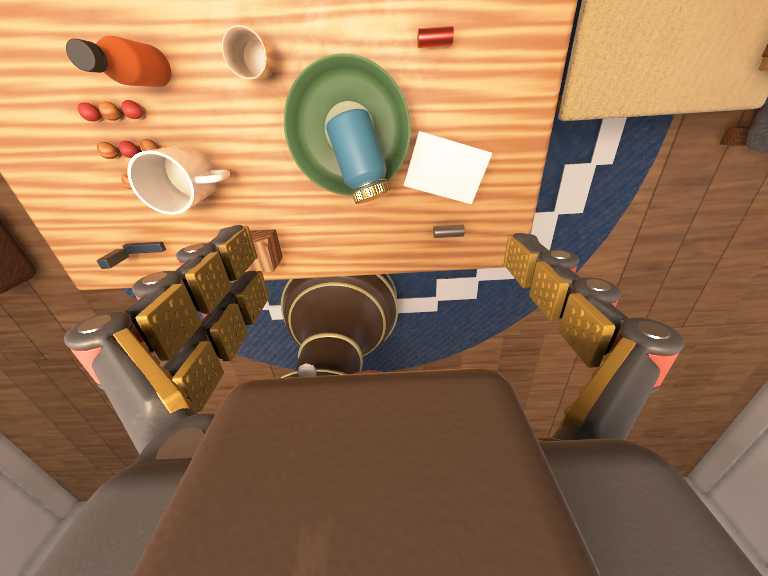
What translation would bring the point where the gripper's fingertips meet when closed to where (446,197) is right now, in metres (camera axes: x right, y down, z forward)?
(0.113, -0.145, 0.387)

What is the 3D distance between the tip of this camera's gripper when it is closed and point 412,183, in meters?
0.412

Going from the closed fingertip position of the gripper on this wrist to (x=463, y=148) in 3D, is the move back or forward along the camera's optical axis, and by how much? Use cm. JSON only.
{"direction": "forward", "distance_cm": 34.5}

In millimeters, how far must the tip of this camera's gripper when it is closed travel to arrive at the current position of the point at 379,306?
1156

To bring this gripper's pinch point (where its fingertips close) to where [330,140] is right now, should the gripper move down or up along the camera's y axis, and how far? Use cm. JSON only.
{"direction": "up", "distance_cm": 20.3}

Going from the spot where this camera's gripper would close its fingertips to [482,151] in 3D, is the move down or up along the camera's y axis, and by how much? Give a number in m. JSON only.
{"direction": "up", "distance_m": 0.210}

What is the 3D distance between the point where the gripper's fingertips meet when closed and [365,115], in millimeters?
360

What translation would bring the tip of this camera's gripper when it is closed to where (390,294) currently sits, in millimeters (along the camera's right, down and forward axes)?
(30, 46, 1218)

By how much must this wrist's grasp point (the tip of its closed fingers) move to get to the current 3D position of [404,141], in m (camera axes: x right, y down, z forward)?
(0.033, -0.210, 0.312)

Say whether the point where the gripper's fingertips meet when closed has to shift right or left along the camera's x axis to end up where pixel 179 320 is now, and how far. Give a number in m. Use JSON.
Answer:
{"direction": "left", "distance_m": 0.068}

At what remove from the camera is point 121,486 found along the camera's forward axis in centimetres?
4.6

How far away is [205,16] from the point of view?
430 millimetres

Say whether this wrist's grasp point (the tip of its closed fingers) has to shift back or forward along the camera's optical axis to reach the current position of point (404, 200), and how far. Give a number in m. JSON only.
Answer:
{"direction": "forward", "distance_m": 0.397}

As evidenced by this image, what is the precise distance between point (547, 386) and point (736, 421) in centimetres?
140.8

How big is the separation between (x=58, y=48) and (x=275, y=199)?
0.349 meters

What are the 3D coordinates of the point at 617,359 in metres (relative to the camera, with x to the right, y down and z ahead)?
(0.063, 0.019, 0.083)

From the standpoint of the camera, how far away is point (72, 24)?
433 millimetres

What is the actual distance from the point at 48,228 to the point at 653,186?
1.913 meters

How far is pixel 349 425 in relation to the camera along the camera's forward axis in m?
0.028

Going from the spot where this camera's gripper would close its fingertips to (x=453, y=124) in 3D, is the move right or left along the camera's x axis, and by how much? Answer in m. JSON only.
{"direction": "right", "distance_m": 0.114}
